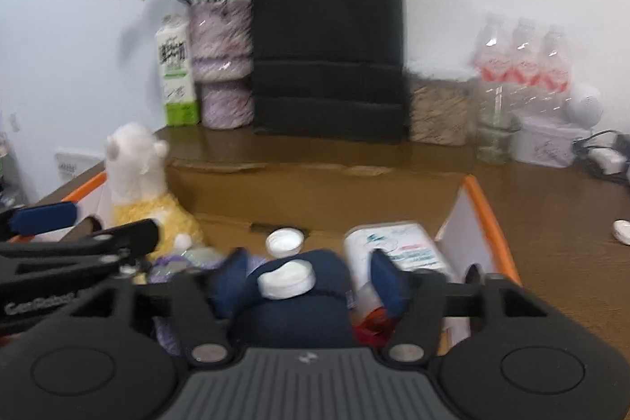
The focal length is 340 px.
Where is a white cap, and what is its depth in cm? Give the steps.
Position in the image: (285, 241)
Opposite edges: (266, 245), (303, 239)
Apparent span = sqrt((303 - 266)^2 + (245 - 239)^2) = 37 px
Real span: about 3.3 cm
Distance = focal length * real span / apparent span = 340 * 3.3 / 37 = 30.3 cm
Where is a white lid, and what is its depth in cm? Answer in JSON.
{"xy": [282, 278], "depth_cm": 17.8}
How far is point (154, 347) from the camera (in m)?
0.053
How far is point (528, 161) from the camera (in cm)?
44.2
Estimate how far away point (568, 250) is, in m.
0.255
